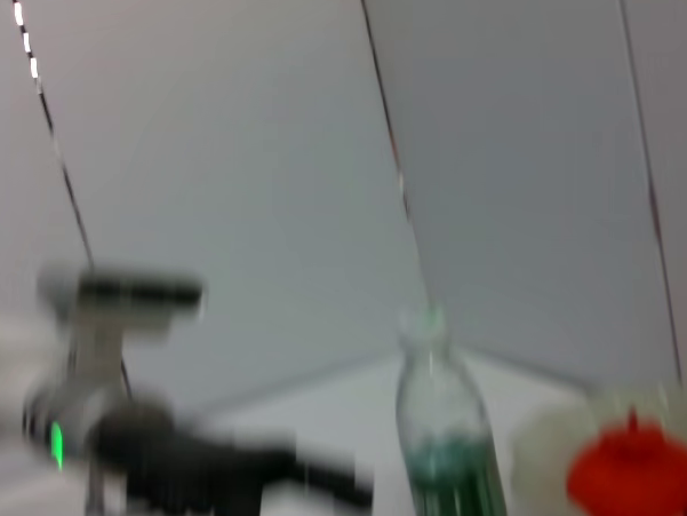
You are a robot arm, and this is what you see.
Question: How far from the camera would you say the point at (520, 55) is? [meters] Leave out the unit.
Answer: 0.654

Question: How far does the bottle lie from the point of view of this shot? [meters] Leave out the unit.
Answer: 0.421

